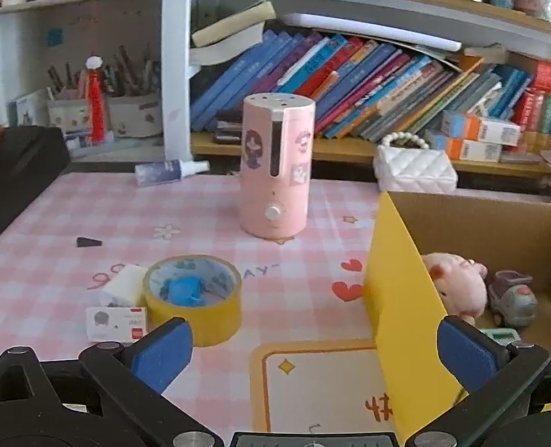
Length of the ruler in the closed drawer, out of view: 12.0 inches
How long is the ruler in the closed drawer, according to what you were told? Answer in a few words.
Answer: 12.0 inches
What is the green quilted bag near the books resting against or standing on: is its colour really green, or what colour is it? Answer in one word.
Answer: White
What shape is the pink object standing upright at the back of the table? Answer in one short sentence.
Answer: It is shaped like an upright cylinder.
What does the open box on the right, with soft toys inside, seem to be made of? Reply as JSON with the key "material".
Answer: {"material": "cardboard"}
Give the depth of the pink cylinder humidifier seen at (276, 190) relative to the camera. Answer in cm. Digits only.
Answer: 47.2
